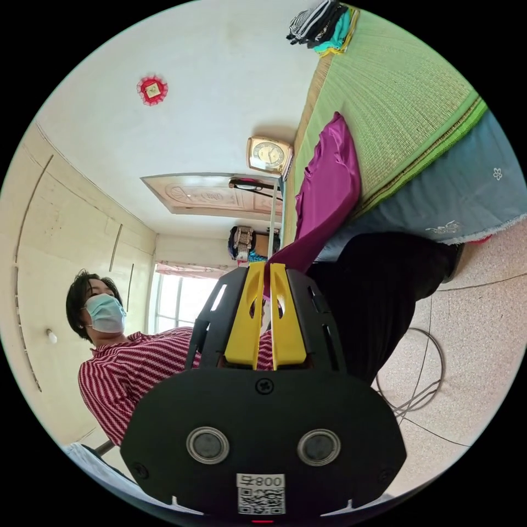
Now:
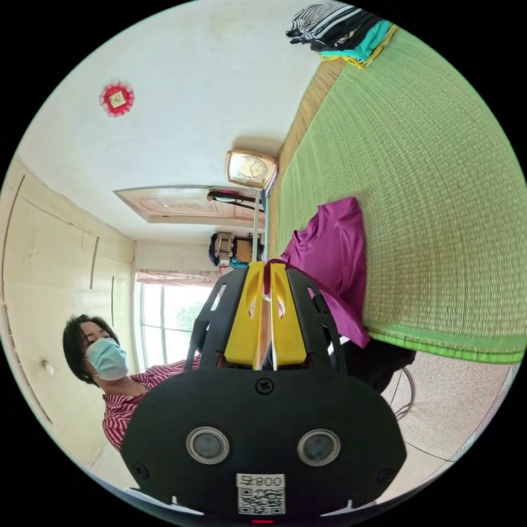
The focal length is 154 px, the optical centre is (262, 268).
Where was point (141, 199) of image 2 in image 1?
[166, 188]
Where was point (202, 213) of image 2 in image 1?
[224, 205]
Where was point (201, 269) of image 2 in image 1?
[219, 263]
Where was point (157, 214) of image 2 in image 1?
[181, 205]
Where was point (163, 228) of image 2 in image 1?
[185, 219]
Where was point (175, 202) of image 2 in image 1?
[198, 191]
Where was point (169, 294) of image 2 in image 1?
[186, 285]
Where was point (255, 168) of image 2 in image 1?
[273, 154]
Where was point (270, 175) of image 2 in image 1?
[287, 159]
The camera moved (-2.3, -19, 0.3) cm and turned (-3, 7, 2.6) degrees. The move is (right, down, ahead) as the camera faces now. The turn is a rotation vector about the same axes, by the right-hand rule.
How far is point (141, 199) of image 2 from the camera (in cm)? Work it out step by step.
In image 1: (166, 188)
Lens distortion: too large to triangulate
Estimated depth ≈ 109.4 cm
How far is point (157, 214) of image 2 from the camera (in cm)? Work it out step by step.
In image 1: (181, 205)
Lens distortion: too large to triangulate
Estimated depth ≈ 149.3 cm
